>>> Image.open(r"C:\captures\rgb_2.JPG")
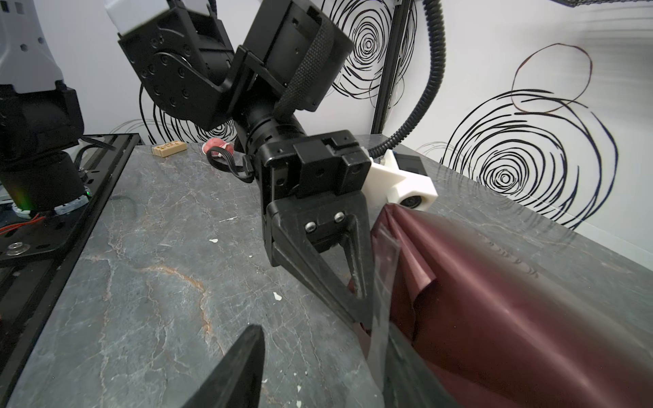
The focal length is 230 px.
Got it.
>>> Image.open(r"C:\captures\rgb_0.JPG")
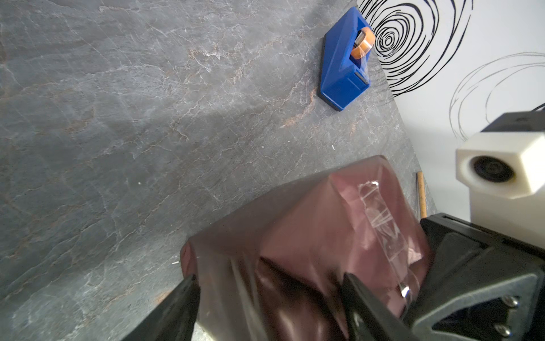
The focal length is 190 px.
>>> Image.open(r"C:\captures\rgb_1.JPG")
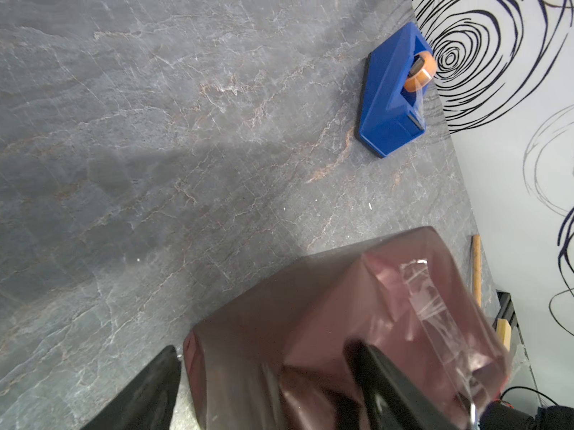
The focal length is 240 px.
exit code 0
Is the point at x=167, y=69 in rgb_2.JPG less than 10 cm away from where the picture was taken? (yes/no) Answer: No.
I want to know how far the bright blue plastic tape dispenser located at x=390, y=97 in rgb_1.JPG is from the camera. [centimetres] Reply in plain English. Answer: About 31.3 cm from the camera.
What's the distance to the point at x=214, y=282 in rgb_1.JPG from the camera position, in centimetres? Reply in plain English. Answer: The depth is 19.4 cm.
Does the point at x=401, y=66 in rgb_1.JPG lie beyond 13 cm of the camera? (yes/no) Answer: Yes.
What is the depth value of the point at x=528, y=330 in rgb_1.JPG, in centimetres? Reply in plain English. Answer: Maybe 58.6 cm.
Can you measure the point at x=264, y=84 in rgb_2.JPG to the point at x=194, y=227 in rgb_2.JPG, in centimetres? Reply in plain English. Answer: ~20.8 cm
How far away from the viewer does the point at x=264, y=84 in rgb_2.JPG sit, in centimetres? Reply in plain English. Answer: It's 20.0 cm away.
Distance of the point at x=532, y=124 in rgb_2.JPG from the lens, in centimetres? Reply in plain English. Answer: Depth: 47.6 cm.
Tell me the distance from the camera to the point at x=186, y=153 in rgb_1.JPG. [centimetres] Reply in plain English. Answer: That's 19.6 cm.
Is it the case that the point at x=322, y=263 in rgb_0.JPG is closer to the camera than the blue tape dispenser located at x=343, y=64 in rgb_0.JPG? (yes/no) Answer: Yes.
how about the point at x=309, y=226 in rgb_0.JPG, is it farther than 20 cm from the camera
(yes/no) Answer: No.
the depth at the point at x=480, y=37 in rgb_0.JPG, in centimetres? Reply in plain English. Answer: Somewhere near 42.7 cm.
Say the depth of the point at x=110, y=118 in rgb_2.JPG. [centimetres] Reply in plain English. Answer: It's about 53.2 cm away.
